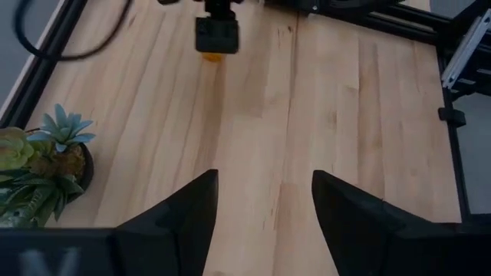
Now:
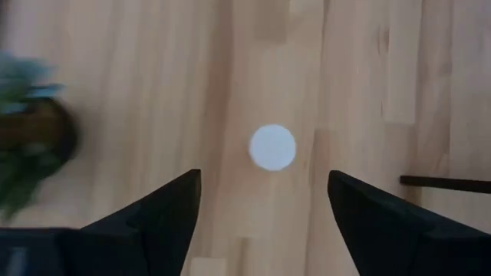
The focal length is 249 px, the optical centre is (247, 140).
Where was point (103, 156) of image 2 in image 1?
[108, 193]
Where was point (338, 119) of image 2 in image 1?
[299, 176]
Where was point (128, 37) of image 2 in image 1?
[143, 103]
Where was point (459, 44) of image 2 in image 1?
[386, 127]
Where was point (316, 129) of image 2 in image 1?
[282, 183]
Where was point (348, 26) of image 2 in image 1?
[307, 108]
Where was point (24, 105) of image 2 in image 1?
[67, 147]
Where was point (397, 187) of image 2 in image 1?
hidden
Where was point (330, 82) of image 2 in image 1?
[293, 148]
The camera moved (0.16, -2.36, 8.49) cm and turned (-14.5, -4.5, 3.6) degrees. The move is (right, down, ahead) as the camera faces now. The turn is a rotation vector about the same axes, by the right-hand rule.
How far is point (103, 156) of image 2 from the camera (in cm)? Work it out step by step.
Same point in image 1: (108, 193)
Lens distortion: small
With the camera's turn undone = (108, 193) rotated by (14.5, 4.5, -3.6) degrees = (137, 136)
Shift in x = 137 - 103 = 34 px
Pixels from centre = 137 - 247 = -110 px
Depth = (focal length * move right - pixels from centre * move ahead) / shift = (249 * 0.16 - (-110) * 8.49) / 34 = (39.84 - (-933.9)) / 34 = 973.74 / 34 = 28.6 cm
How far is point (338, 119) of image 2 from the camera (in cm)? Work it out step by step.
Same point in image 1: (299, 176)
Lens distortion: small
With the camera's turn undone = (299, 176) rotated by (14.5, 4.5, -3.6) degrees = (320, 109)
Shift in x = 320 - 338 = -18 px
Pixels from centre = 320 - 247 = 73 px
Depth = (focal length * move right - pixels from centre * move ahead) / shift = (249 * 0.16 - 73 * 8.49) / (-18) = (39.84 - 619.77) / (-18) = -579.93 / (-18) = 32.2 cm
